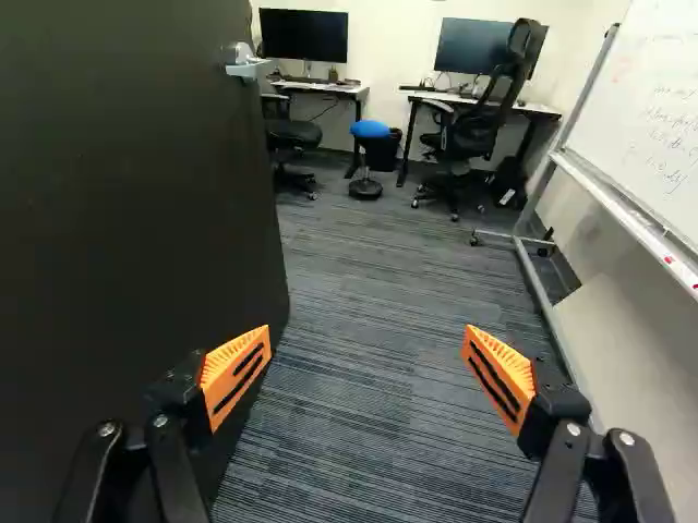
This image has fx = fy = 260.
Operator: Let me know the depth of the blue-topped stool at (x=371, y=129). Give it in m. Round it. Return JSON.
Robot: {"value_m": 2.01}
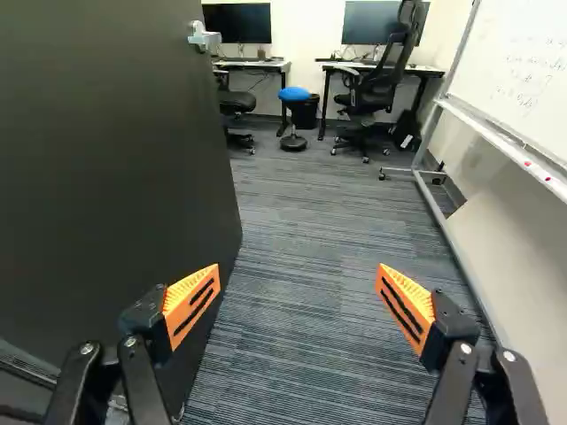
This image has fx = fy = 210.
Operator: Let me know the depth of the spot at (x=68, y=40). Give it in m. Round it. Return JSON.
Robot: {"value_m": 0.29}
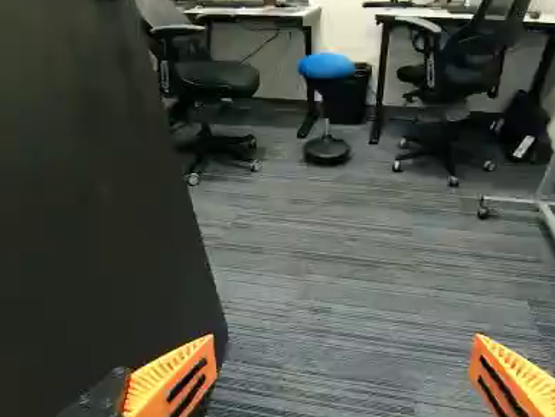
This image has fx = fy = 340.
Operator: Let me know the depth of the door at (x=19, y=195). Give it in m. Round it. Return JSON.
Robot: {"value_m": 0.44}
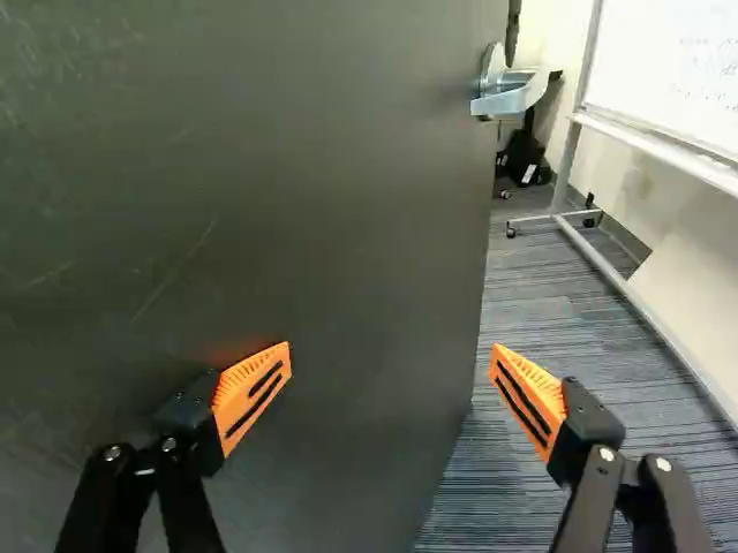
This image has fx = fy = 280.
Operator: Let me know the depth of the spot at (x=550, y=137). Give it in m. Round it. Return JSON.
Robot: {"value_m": 2.22}
